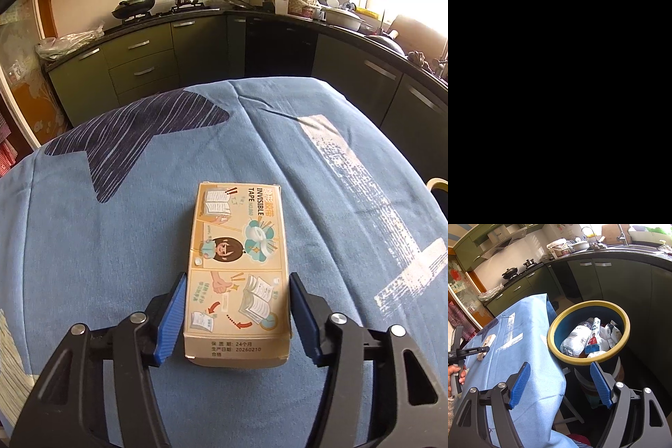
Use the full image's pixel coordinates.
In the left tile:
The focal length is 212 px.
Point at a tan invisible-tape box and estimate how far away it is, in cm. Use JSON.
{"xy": [238, 272], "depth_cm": 11.2}
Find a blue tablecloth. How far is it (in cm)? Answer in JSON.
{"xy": [102, 241], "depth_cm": 13.4}
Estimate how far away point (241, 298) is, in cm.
10.5
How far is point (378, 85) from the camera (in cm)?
47.2
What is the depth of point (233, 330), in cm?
9.6
